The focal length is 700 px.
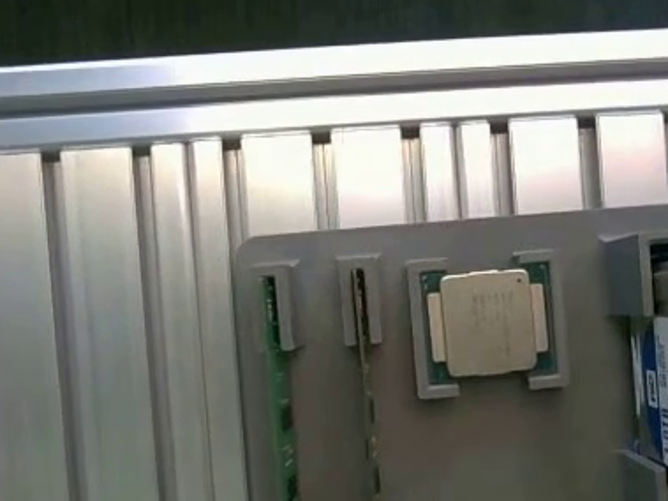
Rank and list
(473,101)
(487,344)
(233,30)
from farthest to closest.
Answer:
(233,30)
(473,101)
(487,344)

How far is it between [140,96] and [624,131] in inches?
8.58

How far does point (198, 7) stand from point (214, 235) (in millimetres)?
1008

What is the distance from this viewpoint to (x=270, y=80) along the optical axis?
32.0cm

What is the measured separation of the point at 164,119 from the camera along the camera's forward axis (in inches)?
12.63

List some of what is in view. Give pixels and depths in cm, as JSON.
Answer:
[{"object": "square silver processor", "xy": [483, 323], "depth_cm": 28.5}, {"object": "grey holder", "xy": [540, 475], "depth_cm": 29.1}]

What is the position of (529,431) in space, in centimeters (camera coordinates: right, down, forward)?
(8.6, 7.9, 29.2)

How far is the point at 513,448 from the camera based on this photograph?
0.292 meters

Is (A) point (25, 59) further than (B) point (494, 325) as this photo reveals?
Yes

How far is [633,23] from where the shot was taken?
1194mm

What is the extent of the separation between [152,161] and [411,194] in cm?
11.6

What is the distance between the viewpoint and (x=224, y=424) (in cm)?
30.7

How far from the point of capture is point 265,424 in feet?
0.999

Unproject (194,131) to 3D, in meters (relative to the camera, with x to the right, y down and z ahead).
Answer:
(-0.061, -0.052, 0.319)

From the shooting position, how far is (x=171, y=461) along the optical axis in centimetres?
30.7

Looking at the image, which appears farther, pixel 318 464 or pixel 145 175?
pixel 145 175

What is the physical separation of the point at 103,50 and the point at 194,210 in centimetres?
101.4

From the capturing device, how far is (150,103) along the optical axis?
0.327m
